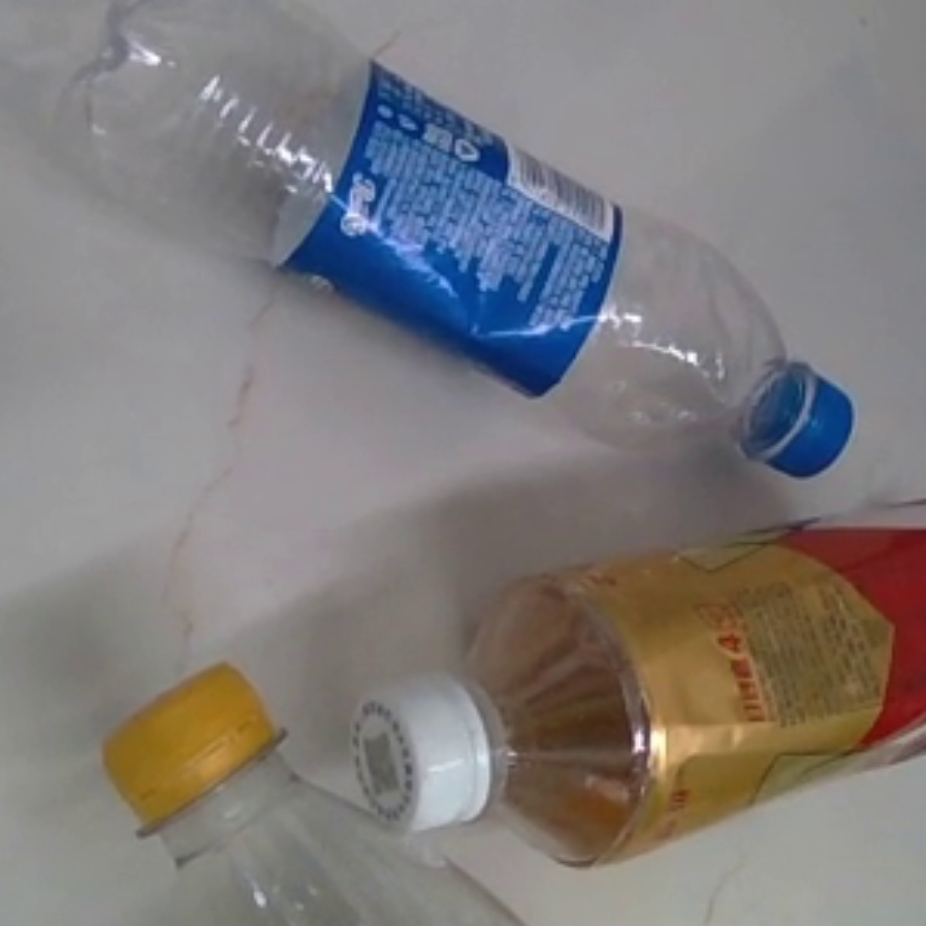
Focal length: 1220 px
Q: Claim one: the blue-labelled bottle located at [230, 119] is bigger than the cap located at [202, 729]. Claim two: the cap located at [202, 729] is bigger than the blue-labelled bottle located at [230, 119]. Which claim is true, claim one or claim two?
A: Claim one.
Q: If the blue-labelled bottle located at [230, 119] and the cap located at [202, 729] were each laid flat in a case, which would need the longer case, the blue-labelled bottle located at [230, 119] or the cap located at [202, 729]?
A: The blue-labelled bottle.
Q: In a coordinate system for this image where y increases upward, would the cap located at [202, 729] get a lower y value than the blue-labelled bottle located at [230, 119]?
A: Yes.
